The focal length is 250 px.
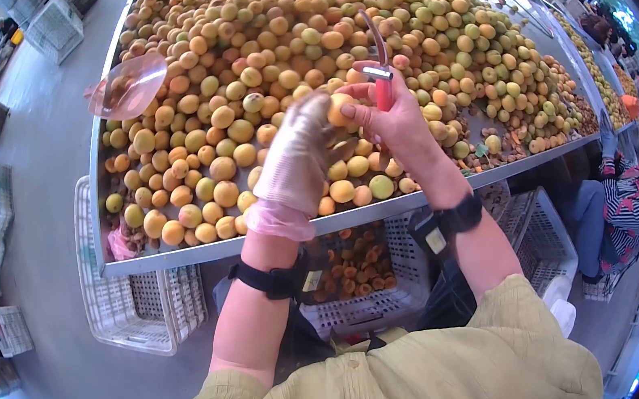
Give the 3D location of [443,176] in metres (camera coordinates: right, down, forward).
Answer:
(0.139, -0.025, 0.255)

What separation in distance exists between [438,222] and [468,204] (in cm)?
4.4

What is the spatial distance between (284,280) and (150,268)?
0.274 metres

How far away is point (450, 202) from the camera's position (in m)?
0.262

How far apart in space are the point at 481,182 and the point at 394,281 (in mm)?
470

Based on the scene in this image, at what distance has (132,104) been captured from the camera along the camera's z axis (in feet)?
1.213

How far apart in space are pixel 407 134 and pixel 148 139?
0.428 metres

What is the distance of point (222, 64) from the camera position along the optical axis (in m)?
0.423

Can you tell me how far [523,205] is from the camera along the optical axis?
27.86 inches

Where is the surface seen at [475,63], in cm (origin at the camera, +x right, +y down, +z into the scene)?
(42.2, -35.9, 49.4)

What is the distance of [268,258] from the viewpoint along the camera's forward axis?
23.8 centimetres

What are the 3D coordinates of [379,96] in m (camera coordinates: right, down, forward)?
(0.066, -0.113, 0.250)

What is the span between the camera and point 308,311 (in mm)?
706

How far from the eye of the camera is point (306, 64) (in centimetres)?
45.5

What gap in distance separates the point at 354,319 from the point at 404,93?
55.3 cm

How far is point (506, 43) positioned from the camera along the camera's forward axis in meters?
0.446

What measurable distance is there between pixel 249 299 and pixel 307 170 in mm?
146

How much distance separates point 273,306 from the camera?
24.6 cm
